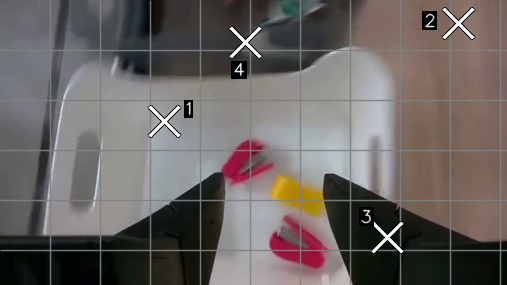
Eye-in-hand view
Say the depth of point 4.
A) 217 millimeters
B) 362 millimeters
A
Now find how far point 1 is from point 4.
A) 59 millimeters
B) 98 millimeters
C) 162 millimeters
B
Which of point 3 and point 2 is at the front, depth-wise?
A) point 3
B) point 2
A
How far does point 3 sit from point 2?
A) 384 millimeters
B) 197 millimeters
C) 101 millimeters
B
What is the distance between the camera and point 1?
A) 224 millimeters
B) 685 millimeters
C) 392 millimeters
A
